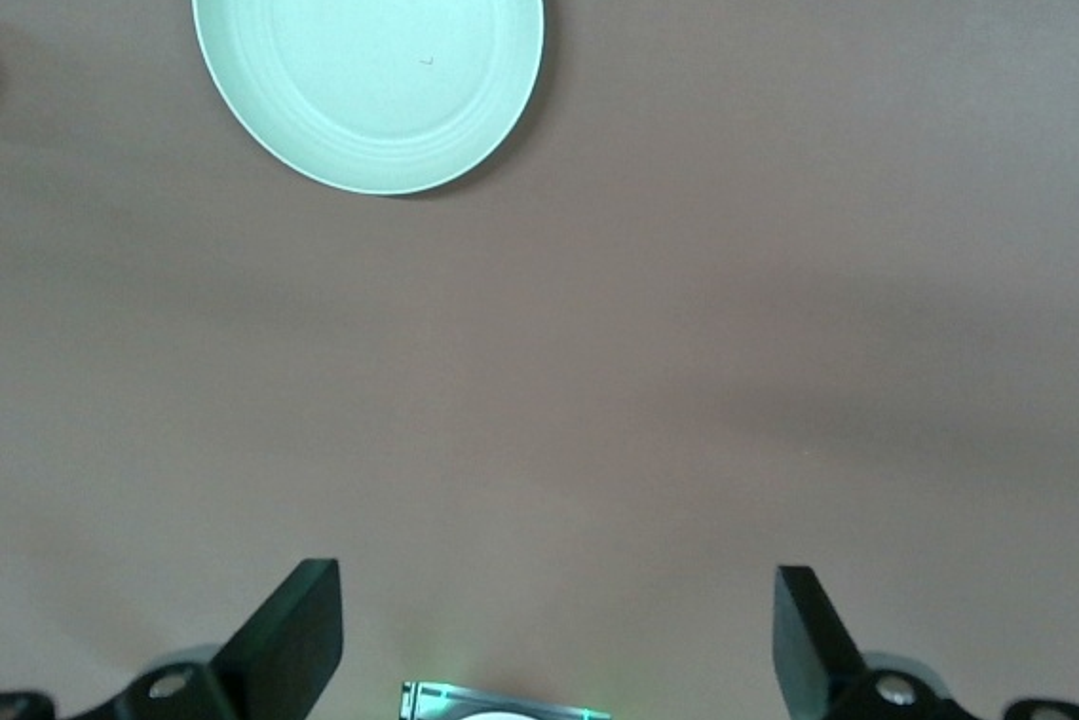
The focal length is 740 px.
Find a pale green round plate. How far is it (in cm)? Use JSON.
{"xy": [369, 8], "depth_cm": 48.7}
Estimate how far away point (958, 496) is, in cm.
59.3
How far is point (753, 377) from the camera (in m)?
0.565
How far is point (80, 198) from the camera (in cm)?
53.7
